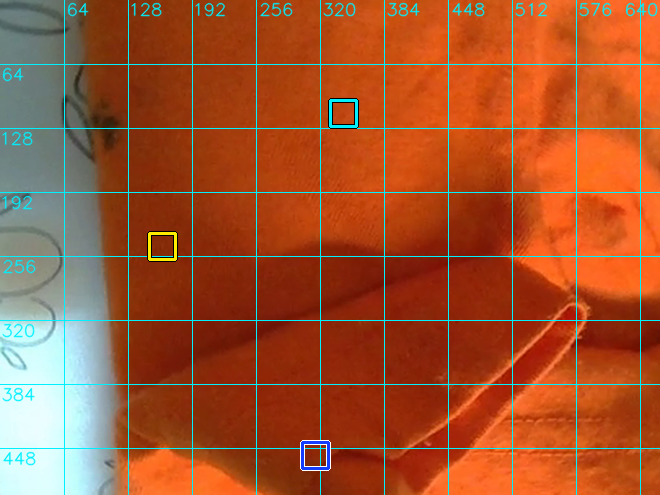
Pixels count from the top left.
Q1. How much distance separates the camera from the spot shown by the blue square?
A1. 3.4 inches

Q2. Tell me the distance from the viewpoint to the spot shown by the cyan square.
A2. 3.9 inches

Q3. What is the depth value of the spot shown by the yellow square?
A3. 3.8 inches

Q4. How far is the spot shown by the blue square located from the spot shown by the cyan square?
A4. 2.0 inches

